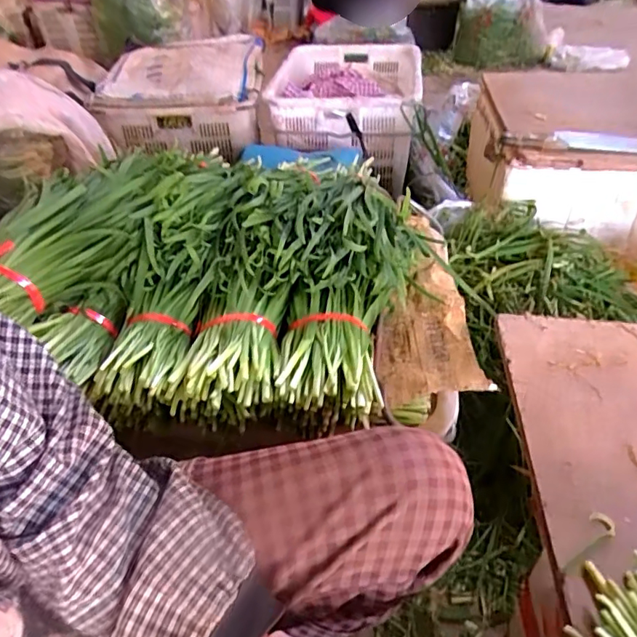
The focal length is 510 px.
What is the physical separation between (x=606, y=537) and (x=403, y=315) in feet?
1.05

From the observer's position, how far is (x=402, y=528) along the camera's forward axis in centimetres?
35.4

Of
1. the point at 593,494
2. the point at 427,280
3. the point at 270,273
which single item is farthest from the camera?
the point at 427,280

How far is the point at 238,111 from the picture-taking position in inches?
66.09

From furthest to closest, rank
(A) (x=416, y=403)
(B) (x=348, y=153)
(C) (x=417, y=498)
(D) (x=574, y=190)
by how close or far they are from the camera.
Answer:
1. (B) (x=348, y=153)
2. (D) (x=574, y=190)
3. (A) (x=416, y=403)
4. (C) (x=417, y=498)

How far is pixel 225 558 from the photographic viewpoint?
0.33 meters

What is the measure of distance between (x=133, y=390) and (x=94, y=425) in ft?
0.55

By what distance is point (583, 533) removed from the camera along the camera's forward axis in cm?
43.1

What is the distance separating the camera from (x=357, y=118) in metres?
1.65

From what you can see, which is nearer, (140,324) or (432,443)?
(432,443)

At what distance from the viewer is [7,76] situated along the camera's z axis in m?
1.23

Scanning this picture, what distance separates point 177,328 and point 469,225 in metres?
0.68

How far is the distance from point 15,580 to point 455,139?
175.8 cm

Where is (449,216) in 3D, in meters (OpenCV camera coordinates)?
(0.265, -0.206, 1.037)

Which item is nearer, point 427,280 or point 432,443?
point 432,443

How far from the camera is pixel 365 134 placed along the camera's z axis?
1664 mm

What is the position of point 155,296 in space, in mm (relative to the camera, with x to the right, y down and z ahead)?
(-195, -27, 616)

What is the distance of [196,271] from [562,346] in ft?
1.46

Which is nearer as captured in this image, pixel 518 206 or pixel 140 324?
pixel 140 324

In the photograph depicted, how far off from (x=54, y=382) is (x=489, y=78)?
59.16 inches

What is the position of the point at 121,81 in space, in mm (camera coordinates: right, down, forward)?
(-754, -907, 1972)

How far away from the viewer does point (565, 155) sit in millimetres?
929

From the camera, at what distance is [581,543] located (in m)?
0.42
